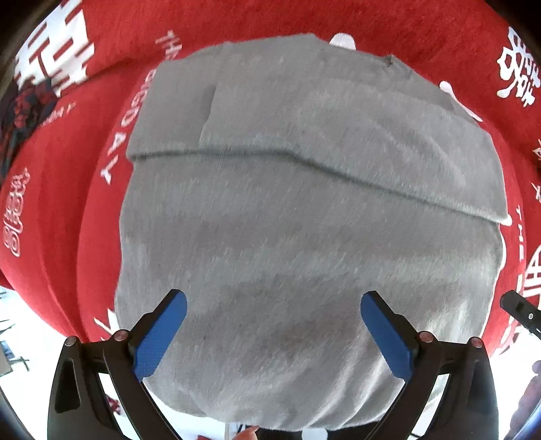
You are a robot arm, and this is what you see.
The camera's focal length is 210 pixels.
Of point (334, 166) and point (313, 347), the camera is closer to point (313, 347).
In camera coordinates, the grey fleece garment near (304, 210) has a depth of 162 millimeters.
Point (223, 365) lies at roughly 144 millimeters from the camera.
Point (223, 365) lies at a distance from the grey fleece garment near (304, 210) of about 145 millimeters.
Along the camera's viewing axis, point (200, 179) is 174 millimeters out.
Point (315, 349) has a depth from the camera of 137 millimeters.
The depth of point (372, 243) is 152 millimeters.
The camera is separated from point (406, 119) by 168 millimeters.
